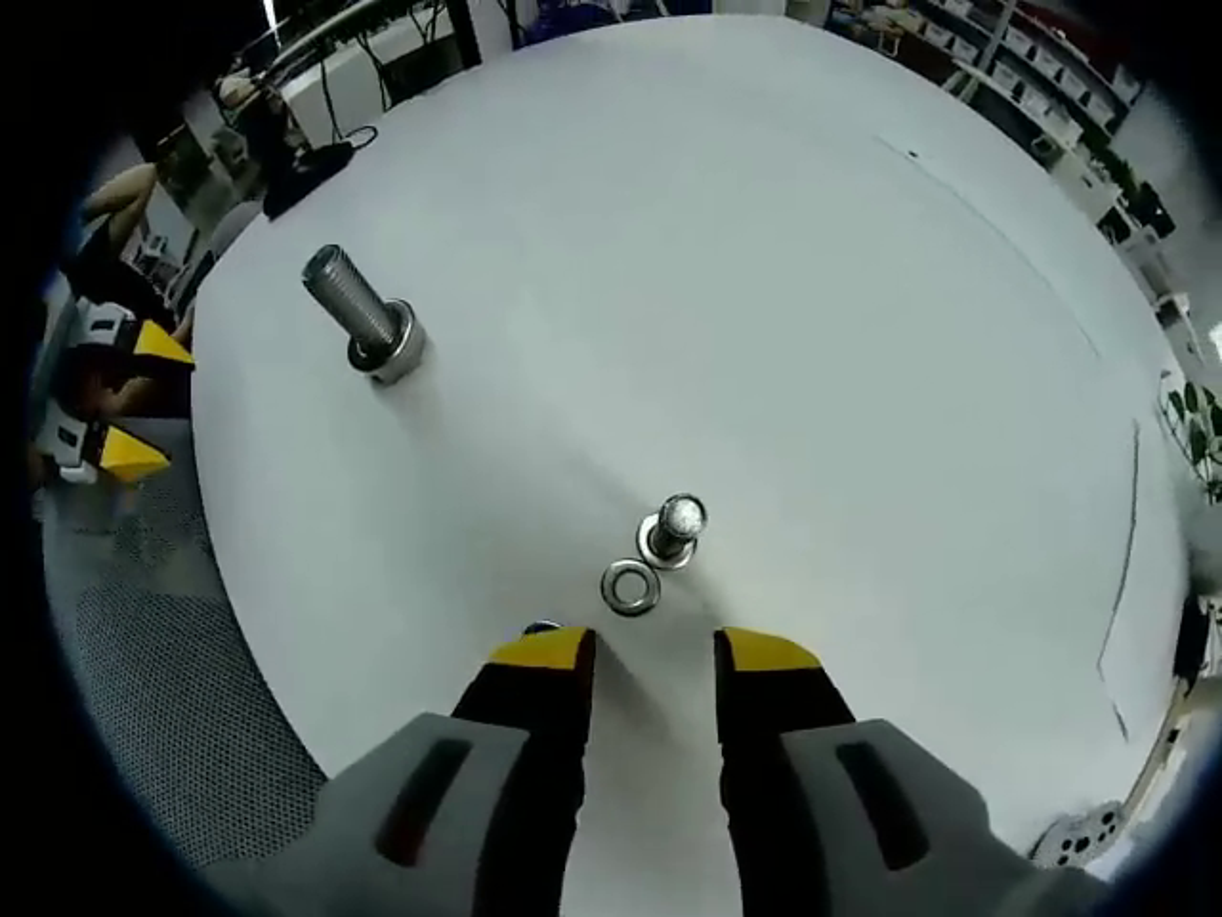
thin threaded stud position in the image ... (676, 526)
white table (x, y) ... (764, 249)
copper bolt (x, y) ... No copper bolt visible.
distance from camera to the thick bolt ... 12.4 cm.
